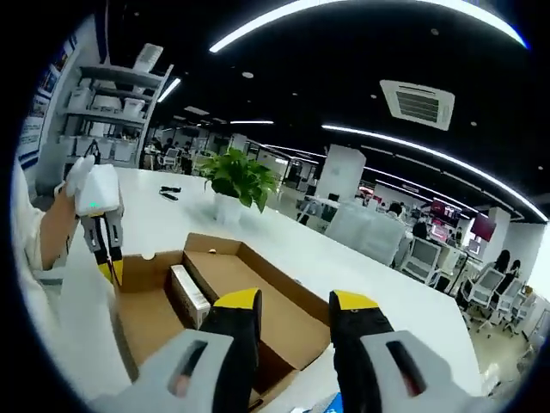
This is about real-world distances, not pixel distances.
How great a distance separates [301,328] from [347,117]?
377.2cm

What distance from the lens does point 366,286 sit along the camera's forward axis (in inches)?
22.81

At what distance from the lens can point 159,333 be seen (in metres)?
0.18

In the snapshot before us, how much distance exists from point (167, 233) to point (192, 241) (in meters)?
0.27

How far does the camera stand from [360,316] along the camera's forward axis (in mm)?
73

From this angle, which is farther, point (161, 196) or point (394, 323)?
point (161, 196)

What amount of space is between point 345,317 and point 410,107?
2.72 metres

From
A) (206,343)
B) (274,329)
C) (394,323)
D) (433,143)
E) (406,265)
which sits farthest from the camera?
(433,143)

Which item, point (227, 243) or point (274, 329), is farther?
point (227, 243)

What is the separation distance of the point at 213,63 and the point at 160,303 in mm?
3622

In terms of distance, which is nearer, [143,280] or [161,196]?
[143,280]

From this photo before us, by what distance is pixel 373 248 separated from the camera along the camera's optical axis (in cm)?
95.6

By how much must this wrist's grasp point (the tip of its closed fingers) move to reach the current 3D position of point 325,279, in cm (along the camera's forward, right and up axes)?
(43.4, 10.9, -17.7)

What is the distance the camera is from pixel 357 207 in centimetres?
110.0

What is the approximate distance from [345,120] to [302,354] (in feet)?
13.02

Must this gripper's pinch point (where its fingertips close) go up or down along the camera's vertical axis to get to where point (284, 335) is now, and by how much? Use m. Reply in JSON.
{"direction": "down", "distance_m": 0.121}

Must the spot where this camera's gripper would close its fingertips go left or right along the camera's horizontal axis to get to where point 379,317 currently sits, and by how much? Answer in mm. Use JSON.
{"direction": "right", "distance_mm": 33}

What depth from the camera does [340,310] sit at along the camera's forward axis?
0.261 ft

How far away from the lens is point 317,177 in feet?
18.26

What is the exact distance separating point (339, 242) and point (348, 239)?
0.06 metres

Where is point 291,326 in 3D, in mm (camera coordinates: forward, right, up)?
(239, 4, -182)

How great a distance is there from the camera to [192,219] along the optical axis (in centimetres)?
67.0

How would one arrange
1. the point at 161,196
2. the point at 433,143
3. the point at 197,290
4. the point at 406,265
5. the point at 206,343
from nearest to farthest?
the point at 206,343 → the point at 197,290 → the point at 161,196 → the point at 406,265 → the point at 433,143

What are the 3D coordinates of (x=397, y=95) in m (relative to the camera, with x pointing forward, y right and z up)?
(1.665, 1.385, 1.449)

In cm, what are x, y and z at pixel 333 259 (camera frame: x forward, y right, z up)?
(74.9, 19.1, -21.8)

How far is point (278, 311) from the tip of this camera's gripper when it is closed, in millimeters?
187

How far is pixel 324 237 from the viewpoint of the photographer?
1.06 m
